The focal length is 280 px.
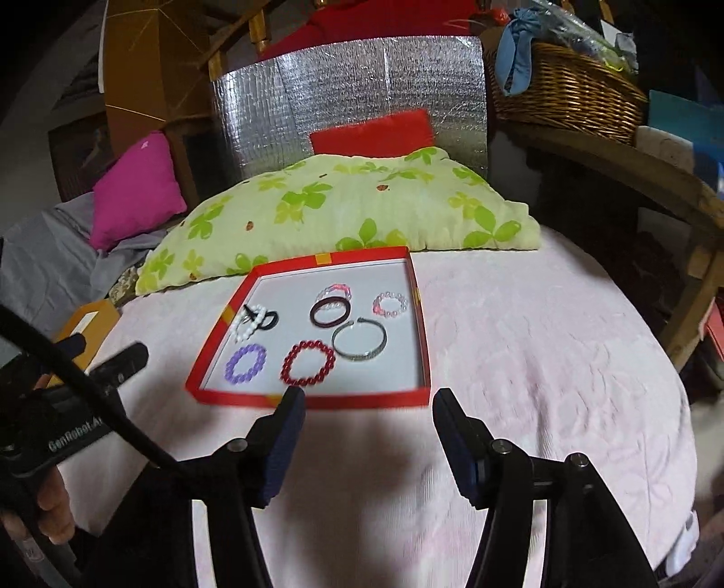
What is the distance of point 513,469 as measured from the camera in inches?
2.51

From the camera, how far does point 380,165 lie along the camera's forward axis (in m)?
0.646

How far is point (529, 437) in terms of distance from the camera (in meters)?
0.207

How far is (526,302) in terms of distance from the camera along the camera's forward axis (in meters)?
0.348

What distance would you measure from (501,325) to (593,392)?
5.76 inches

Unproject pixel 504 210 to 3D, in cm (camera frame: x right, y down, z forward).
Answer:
(25.1, -19.7, 43.3)

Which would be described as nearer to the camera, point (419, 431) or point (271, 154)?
point (419, 431)

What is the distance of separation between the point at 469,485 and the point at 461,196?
1.569ft

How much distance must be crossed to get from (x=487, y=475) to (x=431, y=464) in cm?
15.9

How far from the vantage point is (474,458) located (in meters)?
0.071

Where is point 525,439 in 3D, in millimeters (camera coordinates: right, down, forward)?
(145, 110, 206)

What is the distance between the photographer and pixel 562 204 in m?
0.831

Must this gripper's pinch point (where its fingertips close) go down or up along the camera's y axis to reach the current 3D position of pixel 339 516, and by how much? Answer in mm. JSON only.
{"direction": "down", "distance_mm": 121}

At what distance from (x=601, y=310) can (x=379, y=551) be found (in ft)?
1.411

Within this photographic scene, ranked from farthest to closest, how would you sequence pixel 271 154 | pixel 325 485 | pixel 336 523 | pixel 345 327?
1. pixel 271 154
2. pixel 345 327
3. pixel 325 485
4. pixel 336 523

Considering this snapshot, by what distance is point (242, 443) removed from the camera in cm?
7.7

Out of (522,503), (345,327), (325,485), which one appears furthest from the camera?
(345,327)

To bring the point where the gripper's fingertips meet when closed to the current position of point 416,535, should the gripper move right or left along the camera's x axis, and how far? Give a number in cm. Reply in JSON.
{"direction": "right", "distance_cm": 3.7}

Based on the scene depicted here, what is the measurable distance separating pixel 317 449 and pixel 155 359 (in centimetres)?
31.6

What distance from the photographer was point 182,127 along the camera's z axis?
26.26 inches

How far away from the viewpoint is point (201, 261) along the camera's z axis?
484mm

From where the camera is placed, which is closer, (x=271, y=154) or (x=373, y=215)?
(x=373, y=215)

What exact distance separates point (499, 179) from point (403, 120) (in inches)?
16.00

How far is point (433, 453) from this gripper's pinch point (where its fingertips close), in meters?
0.128

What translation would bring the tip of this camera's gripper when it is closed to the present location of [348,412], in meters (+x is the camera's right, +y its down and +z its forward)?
(-0.018, 0.053, 0.126)

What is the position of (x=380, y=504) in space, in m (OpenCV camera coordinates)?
(0.011, 0.147, 0.185)

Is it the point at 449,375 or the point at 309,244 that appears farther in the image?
the point at 309,244
